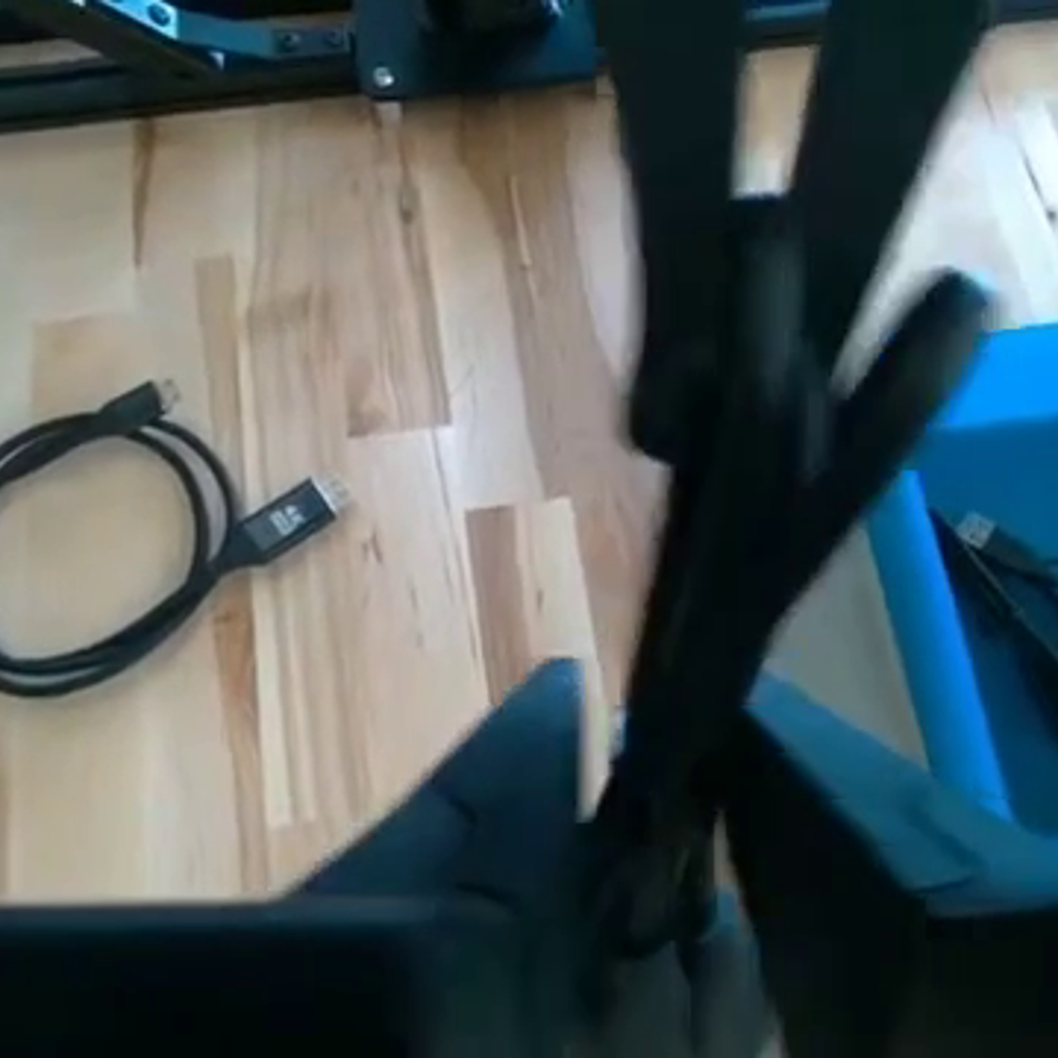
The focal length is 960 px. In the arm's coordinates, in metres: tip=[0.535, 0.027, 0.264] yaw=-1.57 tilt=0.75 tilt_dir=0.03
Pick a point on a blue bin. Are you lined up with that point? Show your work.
Blue bin: at (991, 442)
Going straight down, the gripper lands at: (660, 691)
Offset right in the image ~ 0.165 m
Offset up in the image ~ 0.168 m
Image right, in the arm's axes = (cos(yaw), sin(yaw)) = (cos(-1.57), sin(-1.57)) = (0.001, -1.000)
Image up, in the arm's axes = (-sin(yaw), cos(yaw)) = (1.000, 0.001)
Move = offset right * image right + offset up * image up = 0.165 * (0.001, -1.000) + 0.168 * (1.000, 0.001) = (0.168, -0.165) m
Target = tip + move = (0.535, 0.027) + (0.168, -0.165) = (0.703, -0.138) m
Distance to move = sqrt(0.168**2 + (-0.165)**2) = 0.235 m
Lined up (within 0.02 m)? 0.235 >= 0.02, so no
